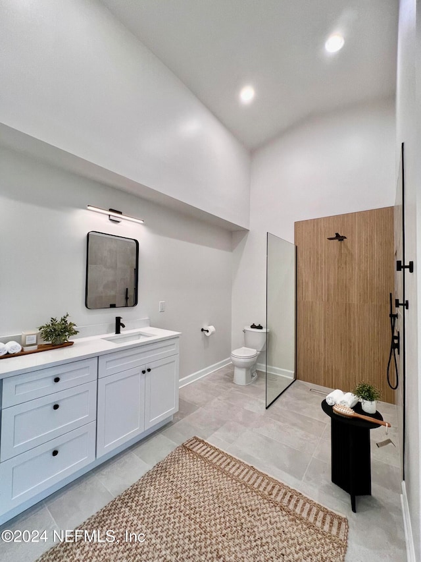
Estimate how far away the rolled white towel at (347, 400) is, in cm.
167.2
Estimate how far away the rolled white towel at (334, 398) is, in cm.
172.3
